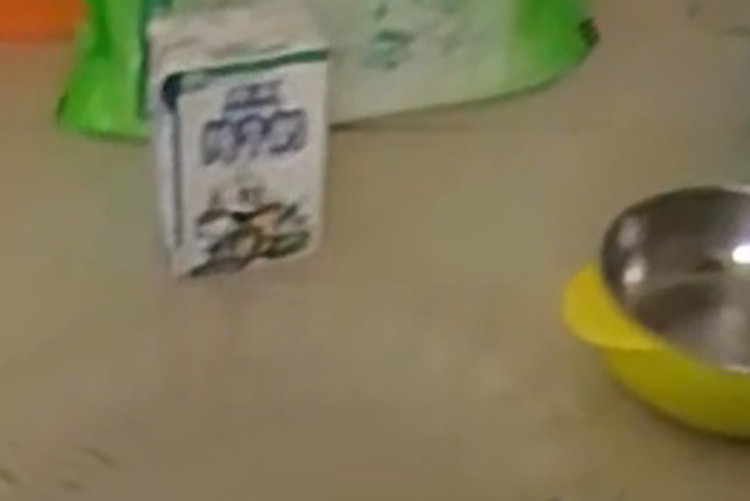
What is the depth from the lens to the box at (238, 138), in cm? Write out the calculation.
Edges: (235, 7), (235, 272)
True span across the view ≈ 11.0 cm
Span in the image = 272 - 7 = 265 px
Focal length ≈ 1710 px
Depth = focal length * true span / span in the image = 1710 * 11.0 / 265 = 71.0 cm
